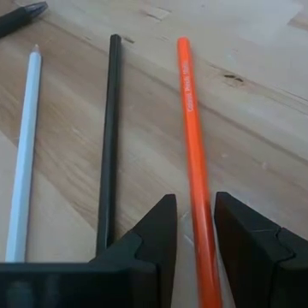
Operator: Compare the depth of the spot at pixel (188,210) and the thin black pencil at (109,128); which is closer to the camera?
Robot: spot at pixel (188,210)
Operator: Which has the lower depth value, the spot at pixel (12,147) or the orange pencil at (190,136)?
Robot: orange pencil at (190,136)
Operator: Report the depth value at the white pencil at (24,163). Give it in meters.
Robot: 0.140
Operator: What's the z-distance of the spot at pixel (22,191) from the camera in meters?
Robot: 0.132
Operator: Can you tell if the spot at pixel (218,216) is more than 0.2 metres away from the camera? Return a boolean.
Robot: false
Operator: Give me the depth of the spot at pixel (264,248). Give it in meters.
Robot: 0.063
